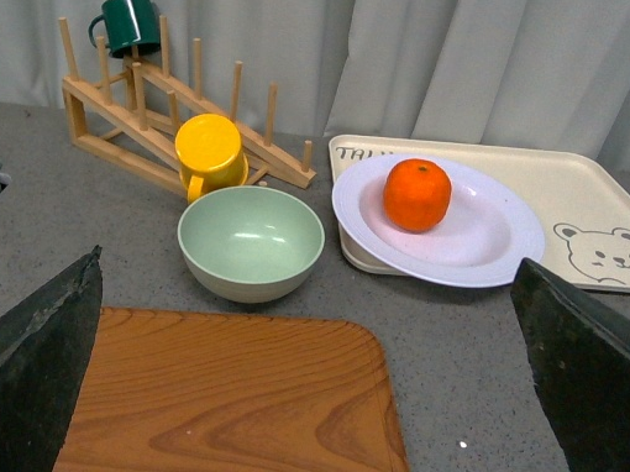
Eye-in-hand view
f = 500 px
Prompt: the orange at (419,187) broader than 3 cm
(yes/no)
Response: Yes.

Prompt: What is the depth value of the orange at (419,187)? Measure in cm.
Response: The camera is 52.6 cm from the orange at (419,187).

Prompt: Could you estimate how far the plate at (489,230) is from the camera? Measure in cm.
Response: About 57.2 cm.

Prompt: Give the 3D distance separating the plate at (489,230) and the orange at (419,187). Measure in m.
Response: I'd say 0.120 m.

